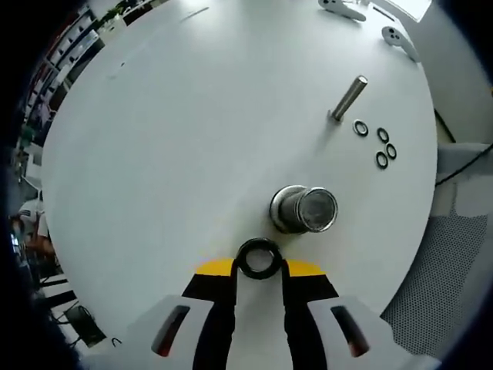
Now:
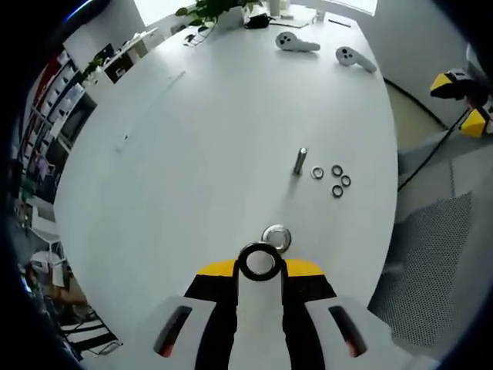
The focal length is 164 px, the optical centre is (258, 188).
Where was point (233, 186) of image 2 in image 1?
[240, 115]
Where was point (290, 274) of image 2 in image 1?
on the gripper
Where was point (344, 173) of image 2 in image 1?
[390, 141]
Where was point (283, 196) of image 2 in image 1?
[313, 144]
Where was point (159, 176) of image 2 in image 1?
[146, 98]
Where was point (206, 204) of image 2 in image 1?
[196, 134]
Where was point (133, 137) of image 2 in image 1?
[131, 65]
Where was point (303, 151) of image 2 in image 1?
[362, 80]
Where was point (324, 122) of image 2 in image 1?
[369, 79]
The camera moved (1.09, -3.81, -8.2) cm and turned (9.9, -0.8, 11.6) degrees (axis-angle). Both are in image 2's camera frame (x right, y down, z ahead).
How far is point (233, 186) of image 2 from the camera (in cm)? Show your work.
Match in image 1: (240, 115)
Lens distortion: too large to triangulate
Depth ≈ 24.1 cm
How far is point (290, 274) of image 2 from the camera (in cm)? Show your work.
Match in image 1: it moves with the camera, so can't triangulate
Depth ≈ 8.4 cm
